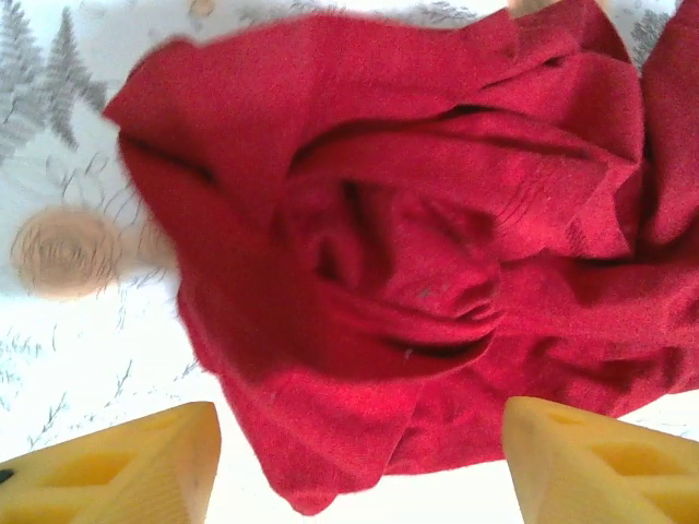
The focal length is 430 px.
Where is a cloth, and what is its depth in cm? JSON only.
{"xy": [428, 226], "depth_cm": 16.0}
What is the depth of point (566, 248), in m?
0.20
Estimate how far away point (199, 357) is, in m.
0.18
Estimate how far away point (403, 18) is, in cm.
23.2
